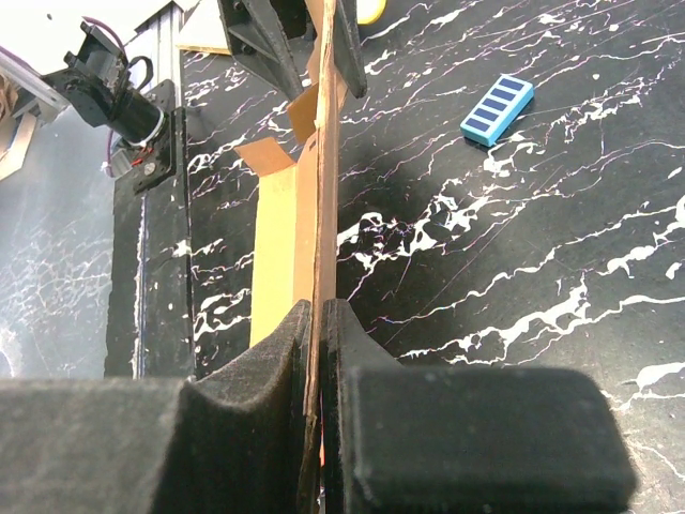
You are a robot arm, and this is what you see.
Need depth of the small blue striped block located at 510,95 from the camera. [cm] Roughly 34 centimeters
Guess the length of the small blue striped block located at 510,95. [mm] Roughly 60 millimeters
